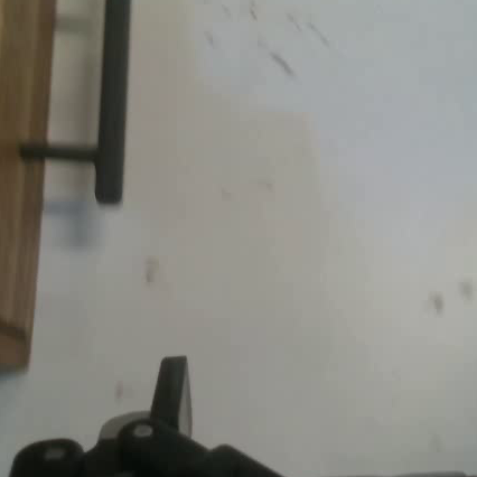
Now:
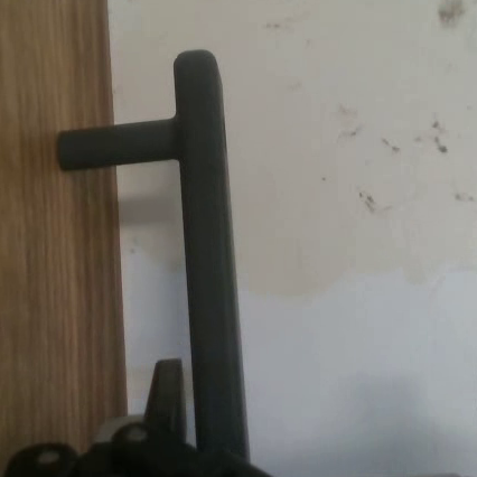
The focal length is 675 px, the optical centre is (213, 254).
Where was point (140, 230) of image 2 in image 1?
[69, 38]
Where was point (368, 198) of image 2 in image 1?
[211, 40]
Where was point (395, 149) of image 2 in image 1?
[230, 16]
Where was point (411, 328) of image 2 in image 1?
[225, 112]
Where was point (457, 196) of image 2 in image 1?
[260, 46]
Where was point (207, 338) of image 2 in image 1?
[112, 63]
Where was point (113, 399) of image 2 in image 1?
[43, 119]
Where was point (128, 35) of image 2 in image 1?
out of view
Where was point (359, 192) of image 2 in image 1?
[207, 36]
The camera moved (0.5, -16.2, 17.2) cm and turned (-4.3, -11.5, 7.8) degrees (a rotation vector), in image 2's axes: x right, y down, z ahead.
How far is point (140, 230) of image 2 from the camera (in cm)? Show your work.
Match in image 1: (69, 38)
Lens distortion: small
Without the rotation = (69, 38) rotated by (4.3, 11.5, -7.8) degrees = (173, 0)
Parallax in y = 0 - 230 = -230 px
Pixels from centre = 0 - 254 = -254 px
Depth = (focal length × move down - pixels from centre × move ahead) / parallax = (675 × (-16.2) - (-254) × 17.2) / (-230) = (-10935 - (-4368.8)) / (-230) = -6566.2 / (-230) = 28.5 cm
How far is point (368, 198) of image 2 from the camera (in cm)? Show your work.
Match in image 1: (211, 40)
Lens distortion: small
Without the rotation = (211, 40) rotated by (4.3, 11.5, -7.8) degrees = (315, -28)
Parallax in y = -28 - 198 = -226 px
Pixels from centre = -28 - 254 = -282 px
Depth = (focal length × move down - pixels from centre × move ahead) / parallax = (675 × (-16.2) - (-282) × 17.2) / (-226) = (-10935 - (-4850.4)) / (-226) = -6084.6 / (-226) = 26.9 cm
